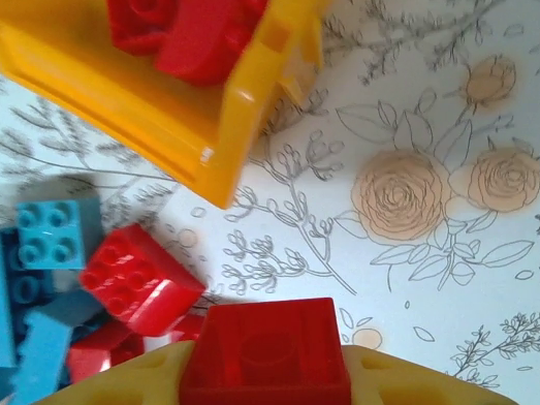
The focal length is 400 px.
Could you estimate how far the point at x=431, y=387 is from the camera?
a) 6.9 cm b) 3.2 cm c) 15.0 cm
a) 6.9 cm
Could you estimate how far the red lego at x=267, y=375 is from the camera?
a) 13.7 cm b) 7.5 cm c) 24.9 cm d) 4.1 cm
b) 7.5 cm
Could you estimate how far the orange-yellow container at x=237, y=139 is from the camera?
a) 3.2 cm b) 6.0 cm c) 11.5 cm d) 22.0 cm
c) 11.5 cm
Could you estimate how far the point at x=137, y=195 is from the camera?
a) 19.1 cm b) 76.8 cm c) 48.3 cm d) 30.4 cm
a) 19.1 cm
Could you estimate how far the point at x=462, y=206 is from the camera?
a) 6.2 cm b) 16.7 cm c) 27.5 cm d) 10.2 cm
b) 16.7 cm
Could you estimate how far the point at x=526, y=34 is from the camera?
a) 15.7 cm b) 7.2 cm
a) 15.7 cm
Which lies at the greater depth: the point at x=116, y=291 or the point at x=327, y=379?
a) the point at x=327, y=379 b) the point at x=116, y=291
b) the point at x=116, y=291
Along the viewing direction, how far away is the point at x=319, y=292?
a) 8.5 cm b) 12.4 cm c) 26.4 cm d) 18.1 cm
d) 18.1 cm
